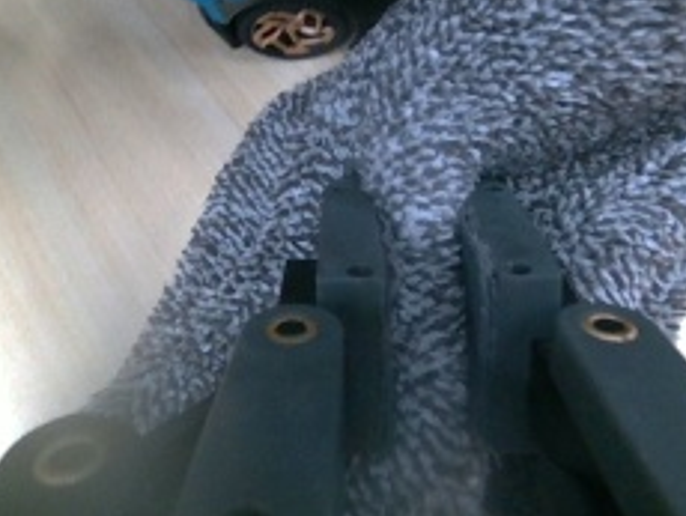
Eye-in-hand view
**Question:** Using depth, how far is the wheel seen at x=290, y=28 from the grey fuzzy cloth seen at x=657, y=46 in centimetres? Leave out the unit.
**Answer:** 7.1

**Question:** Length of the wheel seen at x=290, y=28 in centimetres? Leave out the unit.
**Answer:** 2.3

